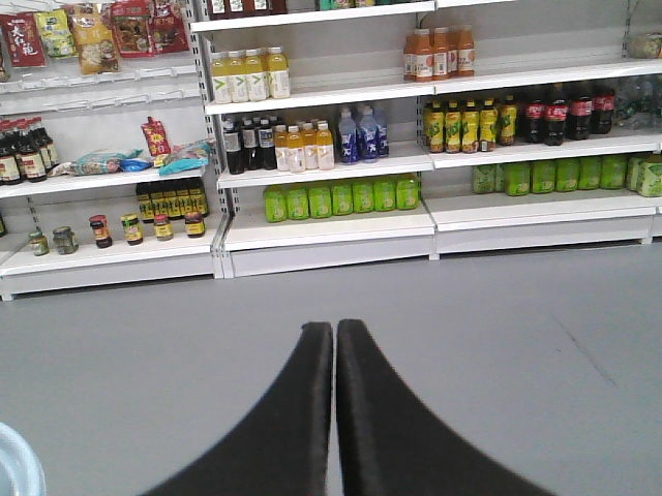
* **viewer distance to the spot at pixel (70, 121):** 231 cm
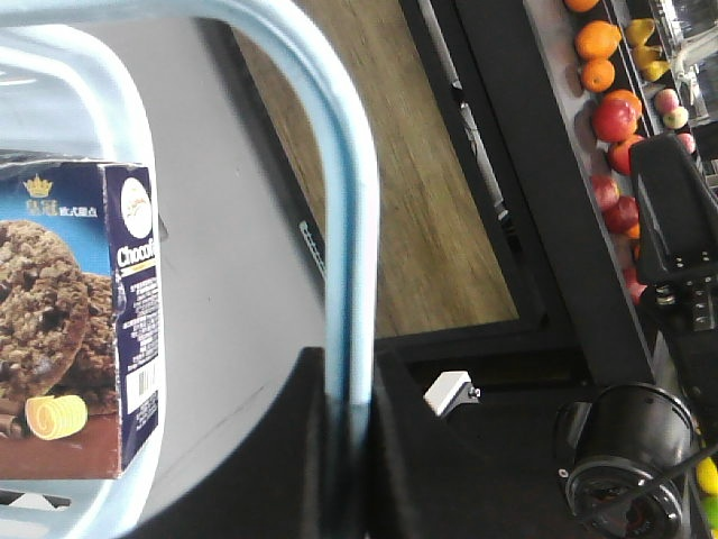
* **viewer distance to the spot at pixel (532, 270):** 106 cm
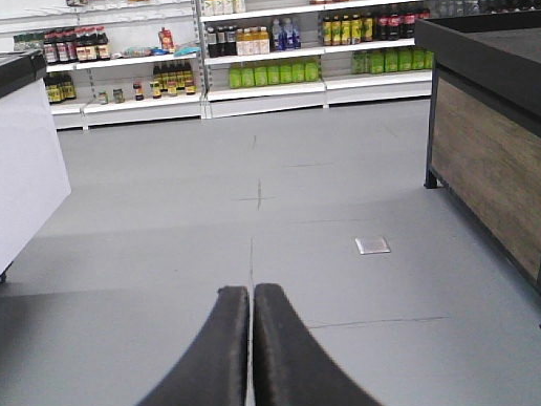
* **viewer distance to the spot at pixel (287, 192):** 258 cm
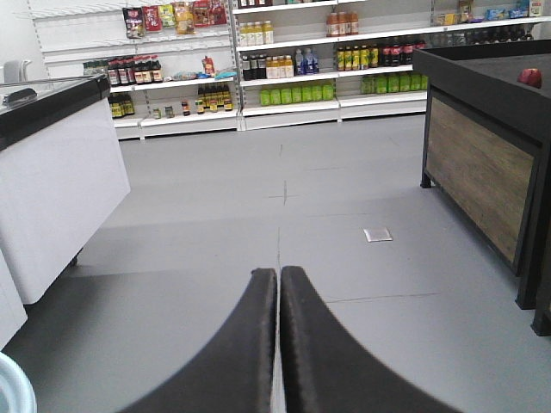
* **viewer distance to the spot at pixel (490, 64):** 181 cm
